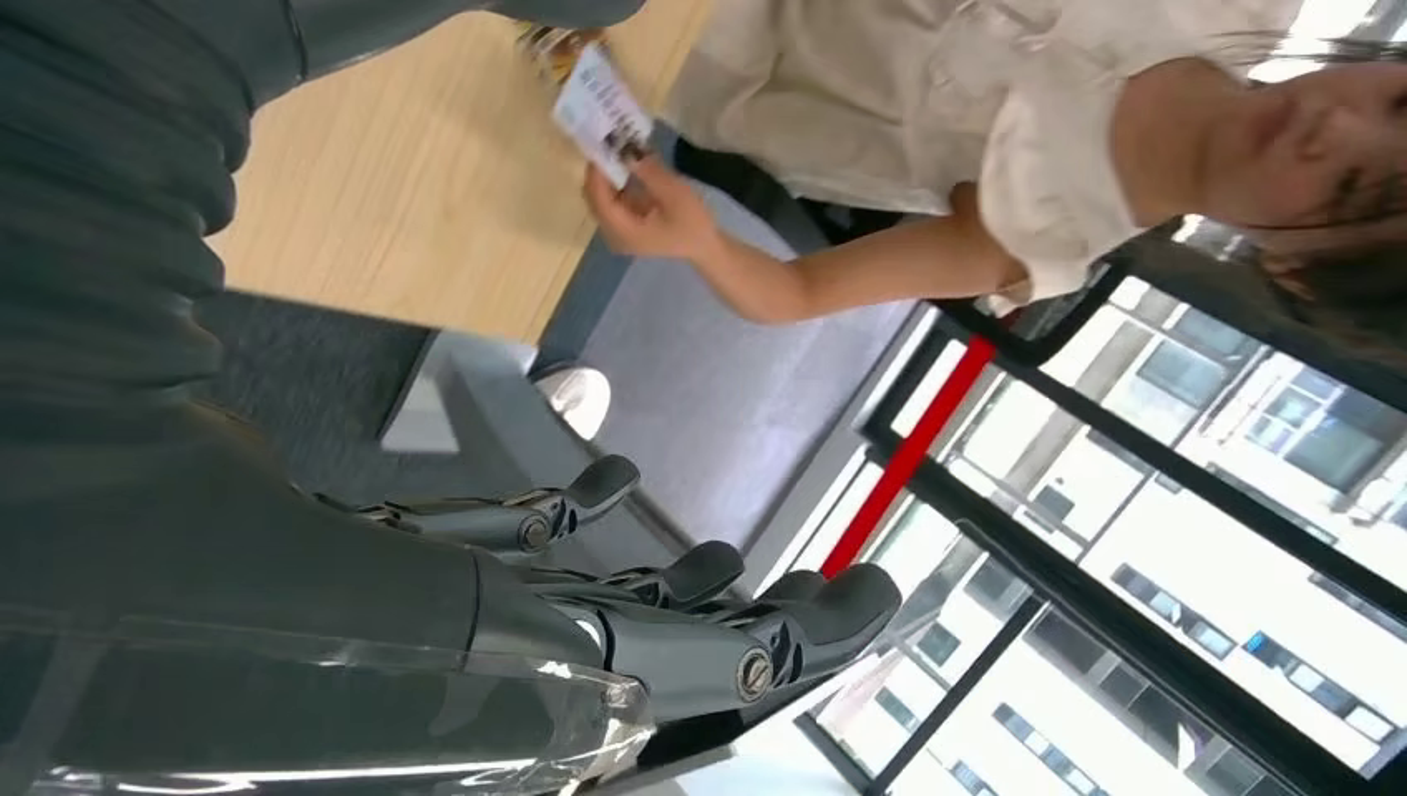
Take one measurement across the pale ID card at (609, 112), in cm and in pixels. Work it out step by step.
Actual size: about 5.8 cm
Edges: (576, 142), (631, 94)
Size in pixels = sqrt((631 - 576)^2 + (142 - 94)^2) = 73 px
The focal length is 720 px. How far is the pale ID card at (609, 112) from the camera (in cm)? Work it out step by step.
Distance = focal length * actual size / size in pixels = 720 * 5.8 / 73 = 57.2 cm
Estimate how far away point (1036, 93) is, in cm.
63.2
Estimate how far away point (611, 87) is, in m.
0.540
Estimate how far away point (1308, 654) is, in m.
2.476
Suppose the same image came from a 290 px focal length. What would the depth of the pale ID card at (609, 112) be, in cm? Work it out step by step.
Distance = focal length * actual size / size in pixels = 290 * 5.8 / 73 = 23.0 cm
